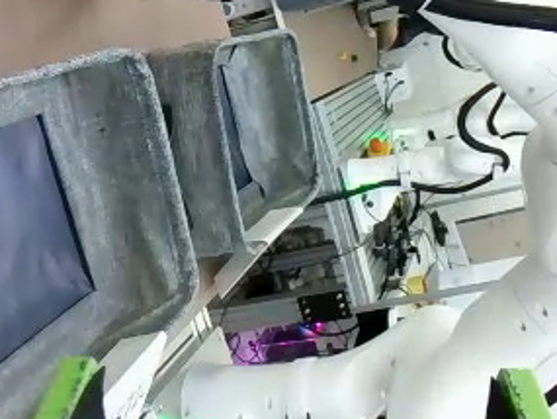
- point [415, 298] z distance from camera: 93in.
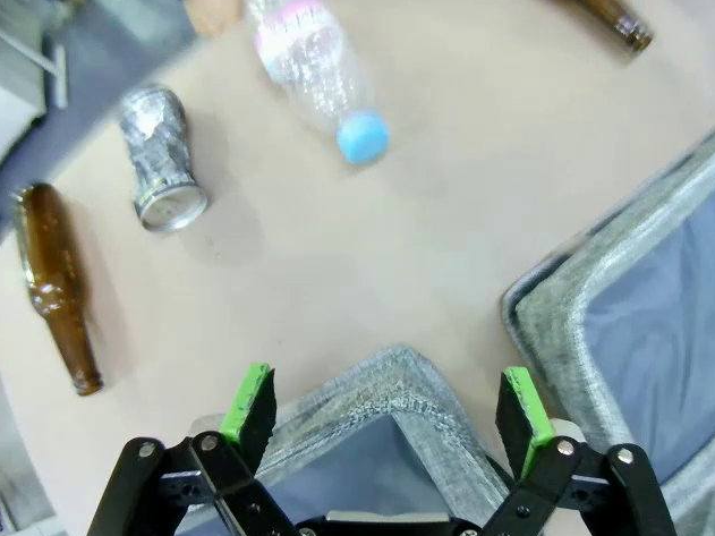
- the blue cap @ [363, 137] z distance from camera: 10in.
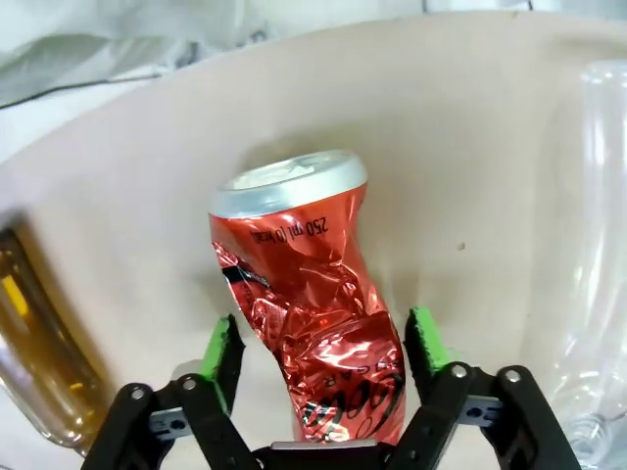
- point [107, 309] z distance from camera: 6in.
